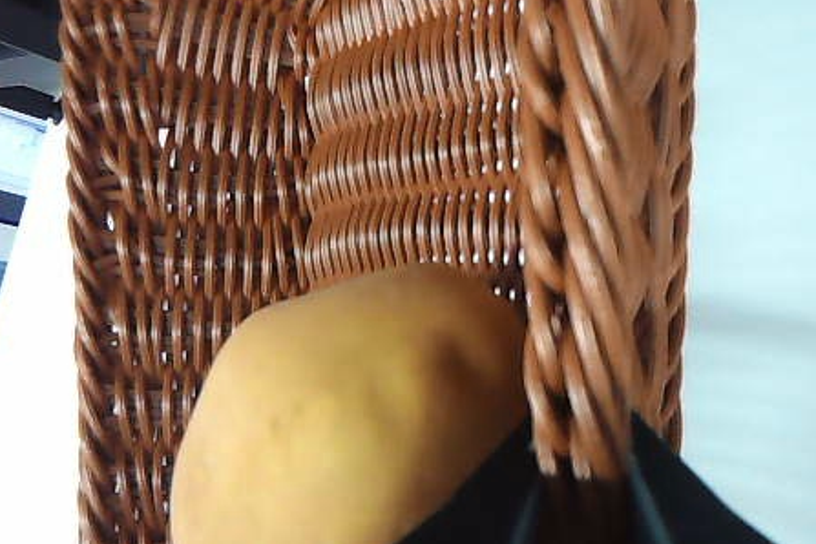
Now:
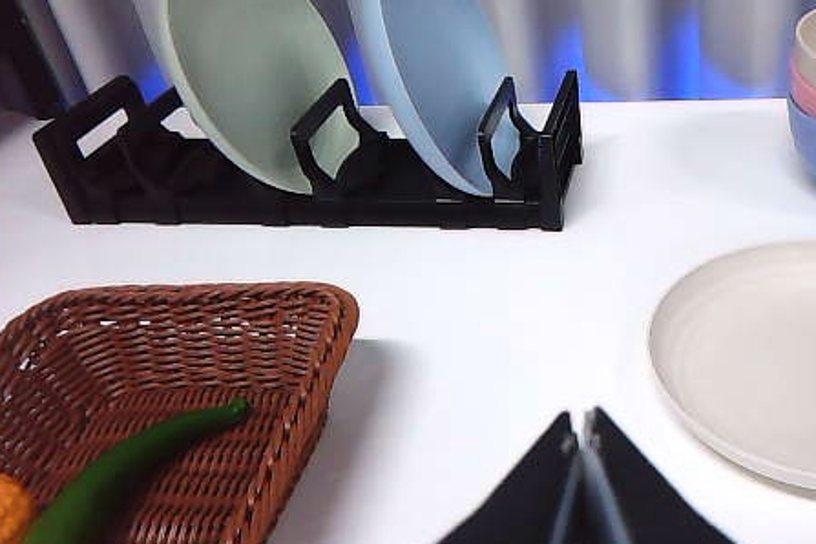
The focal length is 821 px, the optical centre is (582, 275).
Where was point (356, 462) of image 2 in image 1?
hidden
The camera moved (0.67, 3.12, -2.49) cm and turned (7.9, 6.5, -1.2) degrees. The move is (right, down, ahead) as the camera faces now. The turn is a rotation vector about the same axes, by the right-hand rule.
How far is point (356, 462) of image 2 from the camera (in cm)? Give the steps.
Match in image 1: hidden, so can't triangulate
Estimated depth: about 41.1 cm
